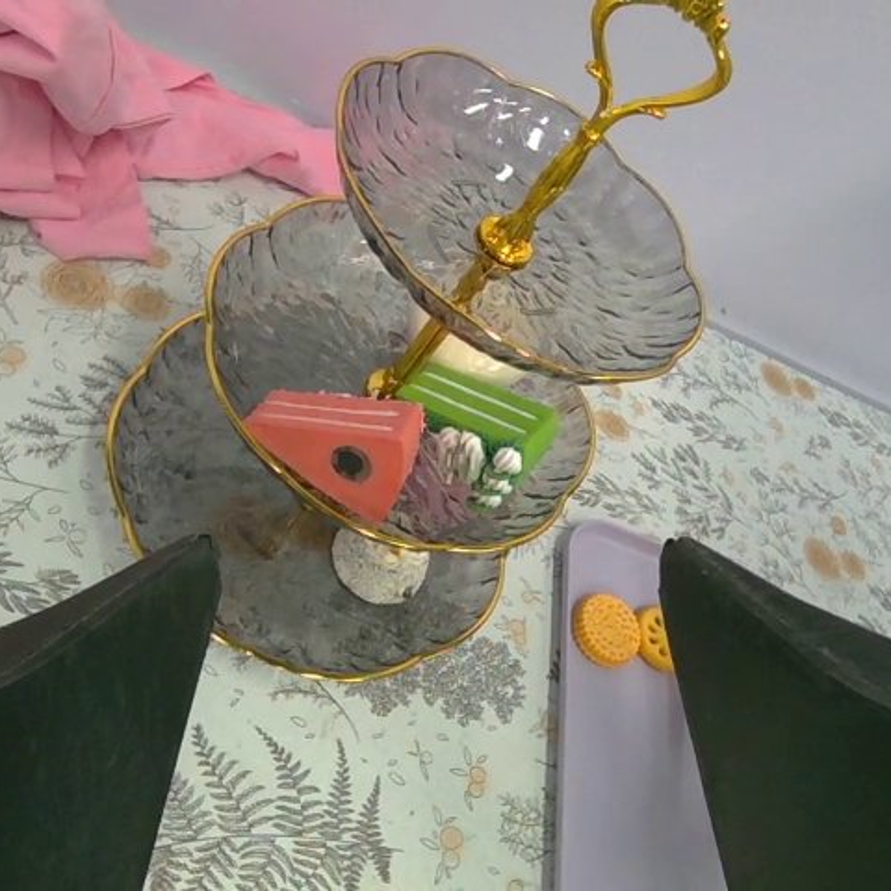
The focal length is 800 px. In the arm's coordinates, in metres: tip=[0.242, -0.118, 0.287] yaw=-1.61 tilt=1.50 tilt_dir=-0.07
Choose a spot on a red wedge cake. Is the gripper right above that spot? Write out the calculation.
Red wedge cake: at (342, 437)
Going straight down, the gripper lands at: (162, 818)
Error right in the image: about 0.019 m
Error up in the image: about 0.122 m
Image right, in the arm's axes = (cos(yaw), sin(yaw)) = (cos(-1.61), sin(-1.61)) = (-0.039, -0.999)
Image up, in the arm's axes = (-sin(yaw), cos(yaw)) = (0.999, -0.039)
Move = error right * image right + error up * image up = 0.019 * (-0.039, -0.999) + 0.122 * (0.999, -0.039) = (0.121, -0.024) m
Target = tip + move = (0.242, -0.118) + (0.121, -0.024) = (0.363, -0.142) m
Length of the move = sqrt(0.121^2 + (-0.024)^2) = 0.123 m
Lined up (within 0.02 m)? 0.123 >= 0.02, so no
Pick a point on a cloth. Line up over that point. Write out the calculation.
Cloth: at (4, 97)
Going straight down, the gripper lands at: (162, 818)
Error right in the image: about -0.167 m
Error up in the image: about 0.329 m
Image right, in the arm's axes = (cos(yaw), sin(yaw)) = (cos(-1.61), sin(-1.61)) = (-0.039, -0.999)
Image up, in the arm's axes = (-sin(yaw), cos(yaw)) = (0.999, -0.039)
Move = error right * image right + error up * image up = -0.167 * (-0.039, -0.999) + 0.329 * (0.999, -0.039) = (0.335, 0.154) m
Target = tip + move = (0.242, -0.118) + (0.335, 0.154) = (0.577, 0.036) m
Length of the move = sqrt(0.335^2 + 0.154^2) = 0.369 m
Already lined up (within 0.02 m)? 0.369 >= 0.02, so no
